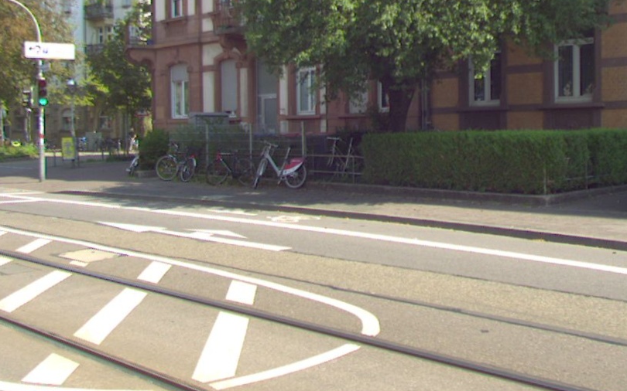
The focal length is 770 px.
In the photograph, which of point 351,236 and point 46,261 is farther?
point 351,236

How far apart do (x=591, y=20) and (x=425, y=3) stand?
3.67m

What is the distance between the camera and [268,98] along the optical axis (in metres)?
26.0

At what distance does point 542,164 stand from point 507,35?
3.36m

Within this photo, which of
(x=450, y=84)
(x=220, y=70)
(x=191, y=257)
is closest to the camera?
(x=191, y=257)

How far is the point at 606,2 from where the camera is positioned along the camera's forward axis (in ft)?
46.7

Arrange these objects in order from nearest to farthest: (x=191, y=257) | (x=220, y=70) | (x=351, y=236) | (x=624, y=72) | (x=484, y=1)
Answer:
(x=191, y=257), (x=351, y=236), (x=484, y=1), (x=624, y=72), (x=220, y=70)

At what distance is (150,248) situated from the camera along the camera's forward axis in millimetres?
10921

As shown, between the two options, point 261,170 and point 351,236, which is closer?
point 351,236

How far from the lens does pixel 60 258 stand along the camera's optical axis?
33.0 ft

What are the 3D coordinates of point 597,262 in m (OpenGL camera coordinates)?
(3.20, -0.74, -8.57)

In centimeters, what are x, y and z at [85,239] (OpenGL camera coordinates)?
(-341, -63, -1202)

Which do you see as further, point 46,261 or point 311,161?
point 311,161

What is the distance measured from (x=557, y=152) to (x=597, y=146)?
1.48 metres

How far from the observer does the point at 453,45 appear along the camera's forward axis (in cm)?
1320

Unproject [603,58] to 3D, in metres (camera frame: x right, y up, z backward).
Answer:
(6.62, 3.04, -16.98)

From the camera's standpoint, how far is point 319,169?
58.8 feet

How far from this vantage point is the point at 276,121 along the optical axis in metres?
25.5

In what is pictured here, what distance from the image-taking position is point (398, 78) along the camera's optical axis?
15.1 m

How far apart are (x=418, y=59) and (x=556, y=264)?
6.00 metres

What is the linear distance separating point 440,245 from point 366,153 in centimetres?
849

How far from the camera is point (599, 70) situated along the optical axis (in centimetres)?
1708

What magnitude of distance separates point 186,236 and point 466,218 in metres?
4.40
